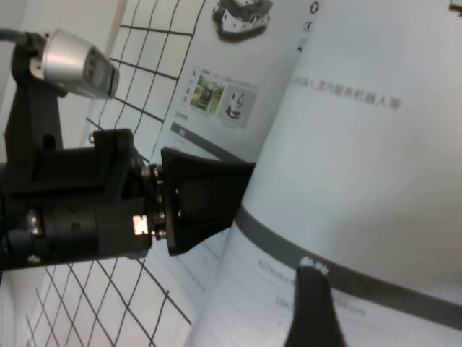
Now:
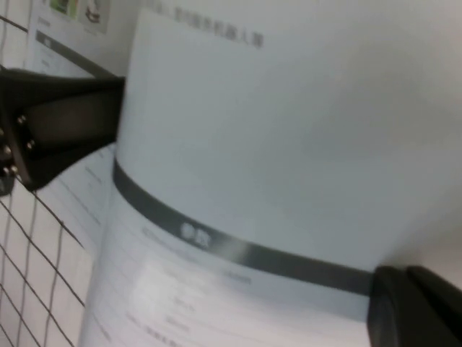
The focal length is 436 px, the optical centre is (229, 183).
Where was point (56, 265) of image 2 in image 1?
[152, 335]
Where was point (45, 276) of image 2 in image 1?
[138, 346]
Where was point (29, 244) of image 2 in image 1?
[125, 312]
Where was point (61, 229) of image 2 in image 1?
[165, 299]
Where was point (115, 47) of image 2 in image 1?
[252, 140]
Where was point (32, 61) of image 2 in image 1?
[163, 146]
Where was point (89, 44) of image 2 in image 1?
[224, 136]
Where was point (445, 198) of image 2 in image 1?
out of view
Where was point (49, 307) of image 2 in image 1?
out of view
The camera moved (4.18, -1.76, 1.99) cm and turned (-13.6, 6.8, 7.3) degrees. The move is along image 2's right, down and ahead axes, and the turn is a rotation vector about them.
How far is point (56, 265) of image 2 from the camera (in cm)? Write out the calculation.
Same point in image 1: (152, 335)
Lens distortion: small
Without the rotation = (152, 335) rotated by (13.6, -6.8, -7.3) degrees = (116, 240)
Parallax in x = 116 - 56 = 60 px
Pixels from centre = 116 - 229 = -113 px
Depth = (focal length * move right - pixels from centre * move ahead) / parallax = (436 * 4.18 - (-113) * 1.99) / 60 = (1822.48 - (-224.87)) / 60 = 2047.35 / 60 = 34.1 cm
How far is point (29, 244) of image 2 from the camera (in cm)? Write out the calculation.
Same point in image 1: (125, 312)
Lens distortion: small
Without the rotation = (125, 312) rotated by (13.6, -6.8, -7.3) degrees = (85, 223)
Parallax in x = 85 - 29 = 56 px
Pixels from centre = 85 - 229 = -144 px
Depth = (focal length * move right - pixels from centre * move ahead) / parallax = (436 * 4.18 - (-144) * 1.99) / 56 = (1822.48 - (-286.56)) / 56 = 2109.04 / 56 = 37.7 cm
